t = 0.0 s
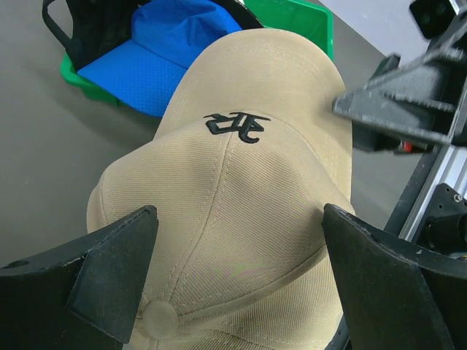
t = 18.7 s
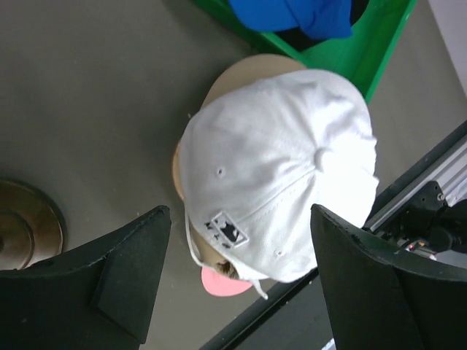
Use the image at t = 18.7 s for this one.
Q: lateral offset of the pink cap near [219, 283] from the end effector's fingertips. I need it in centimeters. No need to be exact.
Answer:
2 cm to the left
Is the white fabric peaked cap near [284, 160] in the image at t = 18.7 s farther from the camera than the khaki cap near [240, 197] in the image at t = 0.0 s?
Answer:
Yes
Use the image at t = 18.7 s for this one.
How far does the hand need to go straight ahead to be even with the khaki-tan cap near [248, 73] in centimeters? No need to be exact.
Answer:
24 cm
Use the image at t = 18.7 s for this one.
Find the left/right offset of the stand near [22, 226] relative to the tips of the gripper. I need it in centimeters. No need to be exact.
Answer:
26 cm to the left
